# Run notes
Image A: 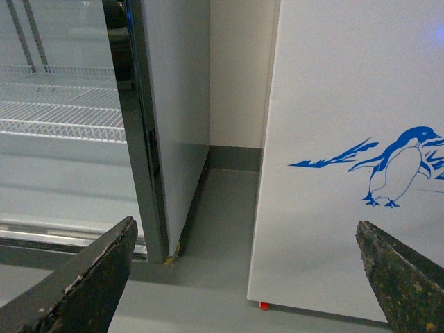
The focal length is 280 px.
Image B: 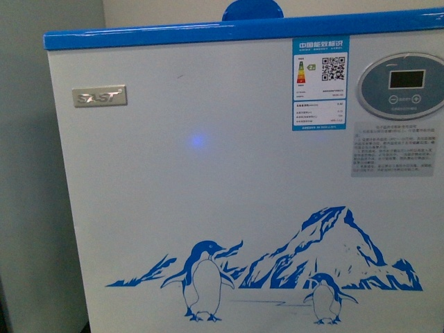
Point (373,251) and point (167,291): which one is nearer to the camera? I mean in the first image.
Point (373,251).
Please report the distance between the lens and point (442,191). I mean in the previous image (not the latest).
14.0 in.
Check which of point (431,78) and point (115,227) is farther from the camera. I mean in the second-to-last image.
Point (431,78).
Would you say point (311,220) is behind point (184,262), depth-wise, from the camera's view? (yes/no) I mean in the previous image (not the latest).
No.
